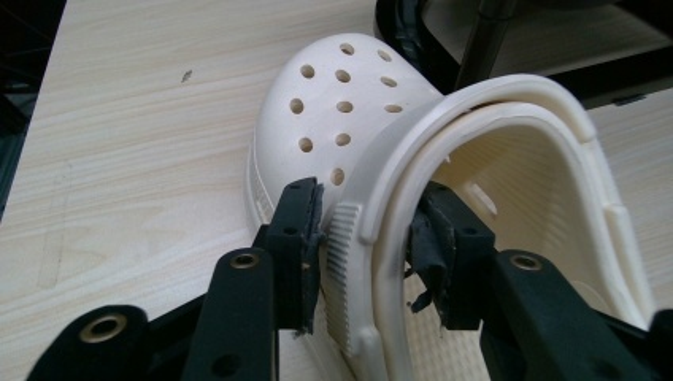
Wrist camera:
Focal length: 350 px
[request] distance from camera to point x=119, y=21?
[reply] roughly 32.5 centimeters
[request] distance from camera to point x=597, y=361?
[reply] roughly 4.8 centimeters
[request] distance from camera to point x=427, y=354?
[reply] roughly 15.1 centimeters
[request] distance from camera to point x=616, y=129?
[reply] roughly 22.7 centimeters
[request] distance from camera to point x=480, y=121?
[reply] roughly 9.1 centimeters
